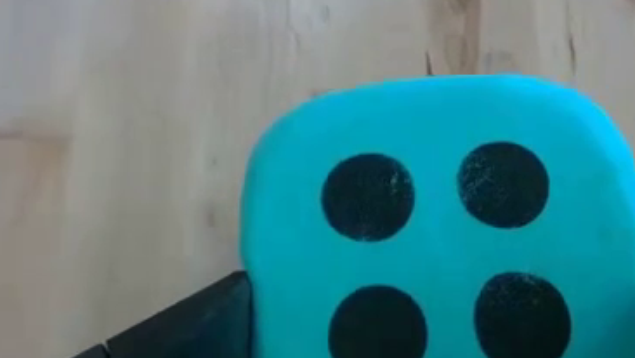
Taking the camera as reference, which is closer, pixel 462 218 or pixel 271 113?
pixel 462 218

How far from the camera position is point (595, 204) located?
95 mm

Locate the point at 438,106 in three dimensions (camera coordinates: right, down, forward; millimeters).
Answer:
(23, -14, 106)

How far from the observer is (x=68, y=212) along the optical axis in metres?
0.213

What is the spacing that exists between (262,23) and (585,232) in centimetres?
16.5

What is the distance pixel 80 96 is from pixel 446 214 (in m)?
0.173

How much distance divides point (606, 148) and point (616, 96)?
0.117m

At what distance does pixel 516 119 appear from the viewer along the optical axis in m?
0.103

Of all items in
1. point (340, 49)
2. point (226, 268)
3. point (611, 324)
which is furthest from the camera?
point (340, 49)

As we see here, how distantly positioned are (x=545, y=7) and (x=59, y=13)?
0.629 ft

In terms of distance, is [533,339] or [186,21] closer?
[533,339]

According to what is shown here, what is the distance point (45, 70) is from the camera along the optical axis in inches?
9.23

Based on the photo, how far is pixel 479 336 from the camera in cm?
9.4

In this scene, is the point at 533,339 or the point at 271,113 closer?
the point at 533,339

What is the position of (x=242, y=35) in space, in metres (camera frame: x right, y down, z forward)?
(-0.028, -0.055, 0.228)

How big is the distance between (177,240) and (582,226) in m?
0.144

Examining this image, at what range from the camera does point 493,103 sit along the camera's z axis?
0.342 feet

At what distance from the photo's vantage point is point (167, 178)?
0.212m

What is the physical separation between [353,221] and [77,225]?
14.0cm

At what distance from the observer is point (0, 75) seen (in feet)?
0.776

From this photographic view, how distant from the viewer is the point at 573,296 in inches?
3.63

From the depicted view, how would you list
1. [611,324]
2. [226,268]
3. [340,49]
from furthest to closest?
[340,49], [226,268], [611,324]

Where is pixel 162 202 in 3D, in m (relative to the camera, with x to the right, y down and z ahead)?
(-0.053, 0.009, 0.209)
